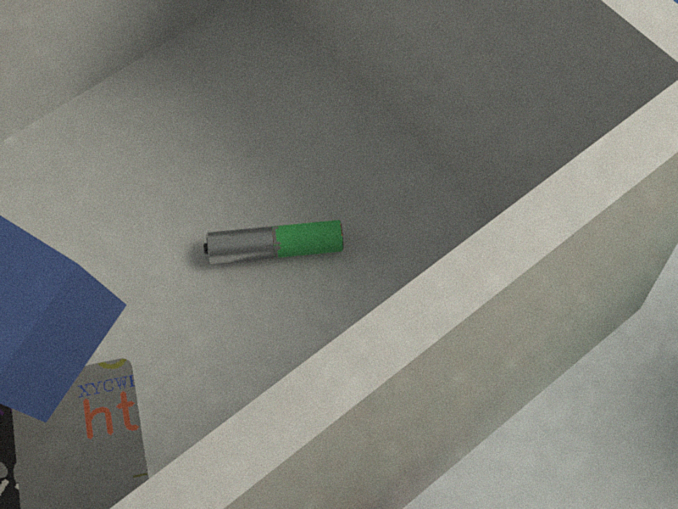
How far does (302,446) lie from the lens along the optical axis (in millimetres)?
208

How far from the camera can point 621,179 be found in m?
0.238

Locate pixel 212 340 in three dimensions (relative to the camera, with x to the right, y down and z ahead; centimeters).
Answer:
(-4.0, 2.7, 34.6)

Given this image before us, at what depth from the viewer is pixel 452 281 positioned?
225 mm

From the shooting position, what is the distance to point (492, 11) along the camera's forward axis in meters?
0.302

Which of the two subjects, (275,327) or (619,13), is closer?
(619,13)

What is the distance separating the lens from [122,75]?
1.302ft

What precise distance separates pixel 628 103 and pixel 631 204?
0.041m

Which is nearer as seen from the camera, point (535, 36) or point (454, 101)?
point (535, 36)

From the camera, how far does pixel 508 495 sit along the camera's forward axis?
32.6 centimetres

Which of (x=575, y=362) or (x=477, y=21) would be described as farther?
(x=575, y=362)

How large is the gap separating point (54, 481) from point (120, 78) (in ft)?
0.493

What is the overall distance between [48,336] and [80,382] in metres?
0.081

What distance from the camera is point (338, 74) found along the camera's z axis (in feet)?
1.307

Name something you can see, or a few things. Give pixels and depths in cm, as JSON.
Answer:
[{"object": "battery", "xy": [274, 242], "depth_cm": 35.2}]

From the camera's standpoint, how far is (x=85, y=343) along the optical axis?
10.97 inches

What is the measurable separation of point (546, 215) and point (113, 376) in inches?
6.39

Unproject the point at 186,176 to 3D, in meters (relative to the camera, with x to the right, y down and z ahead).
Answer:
(-0.053, -0.027, 0.376)
